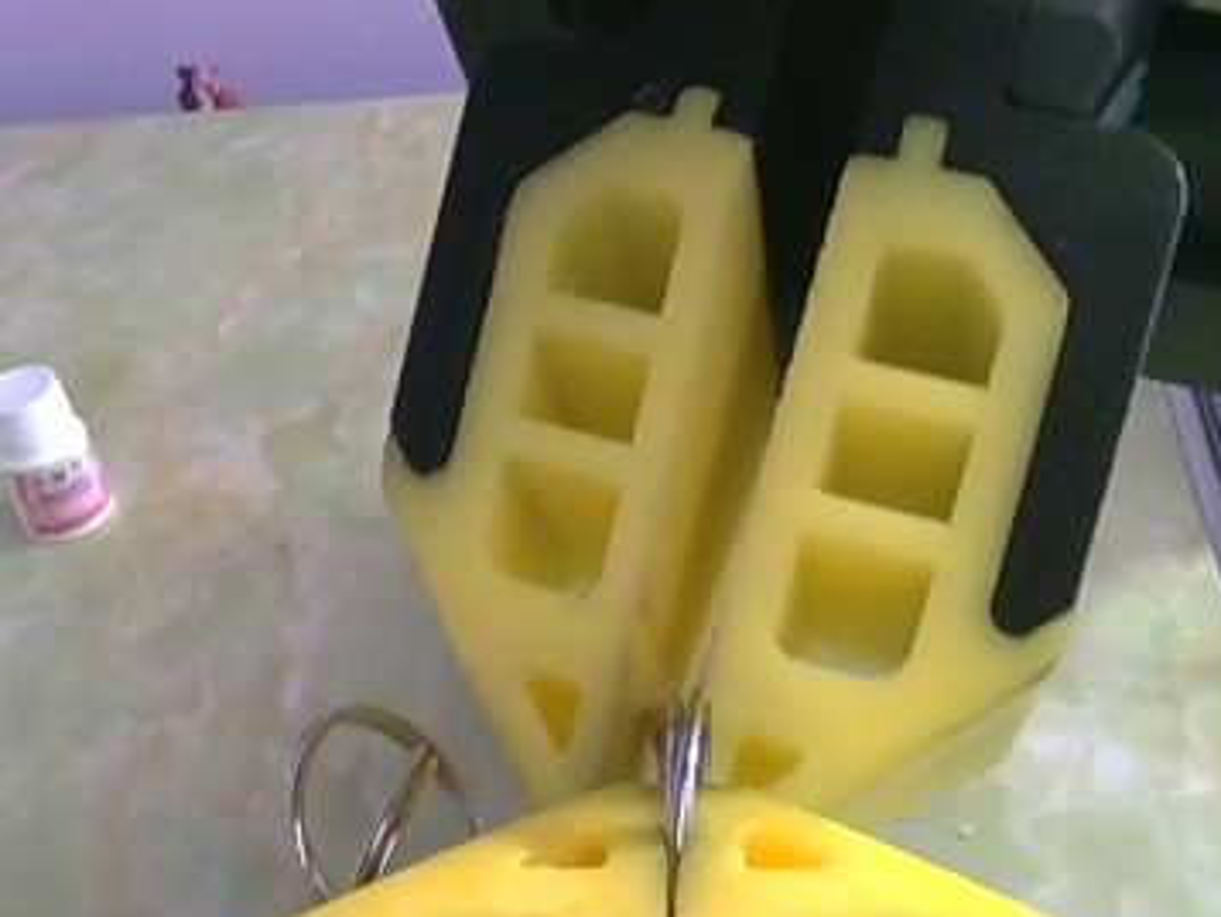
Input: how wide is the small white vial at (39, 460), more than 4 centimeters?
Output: No
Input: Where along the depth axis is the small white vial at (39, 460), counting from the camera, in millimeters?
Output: Seen from the camera, the small white vial at (39, 460) lies at a depth of 409 millimeters.
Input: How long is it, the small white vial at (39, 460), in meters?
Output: Measured end to end, the small white vial at (39, 460) is approximately 0.057 meters.
